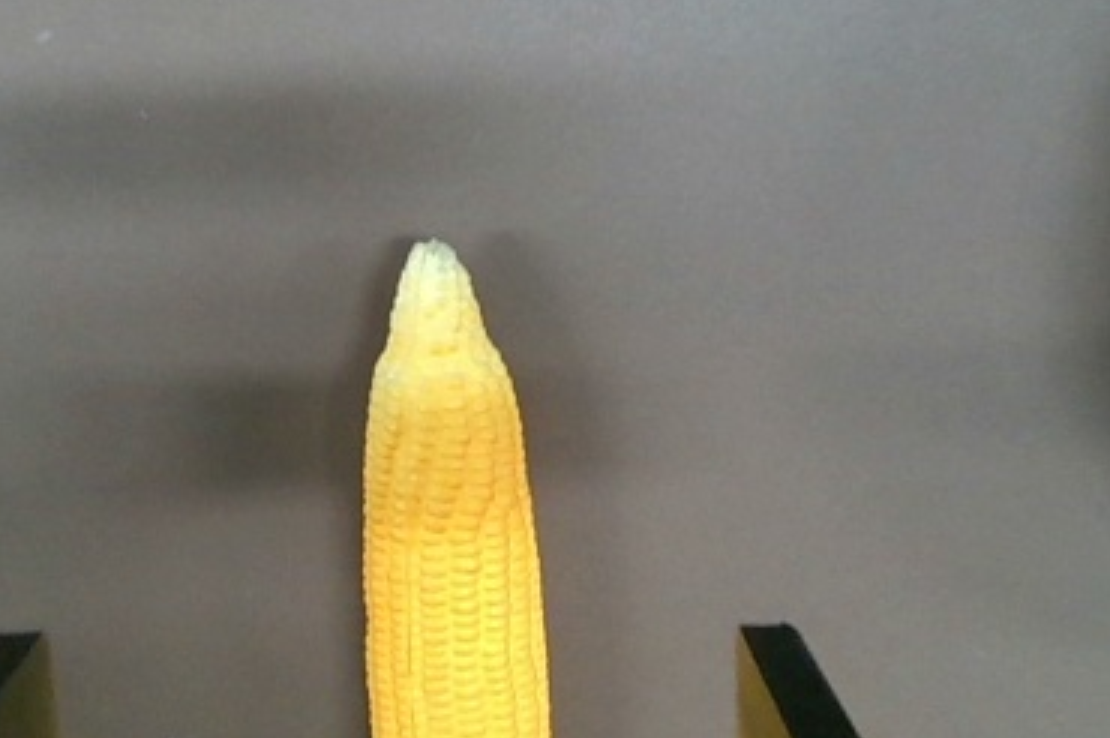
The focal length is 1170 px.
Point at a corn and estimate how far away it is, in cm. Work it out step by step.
Position in the image: (460, 655)
Edge pixels: (360, 593), (540, 586)
Size in the image = √((540 − 360)² + (593 − 586)²) = 180 px
Actual size ≈ 4.8 cm
Depth = focal length × actual size ÷ size in the image = 1170 × 4.8 ÷ 180 = 31.2 cm
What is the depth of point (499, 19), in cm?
31.1
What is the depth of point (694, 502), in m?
0.335
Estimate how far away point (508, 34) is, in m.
0.312
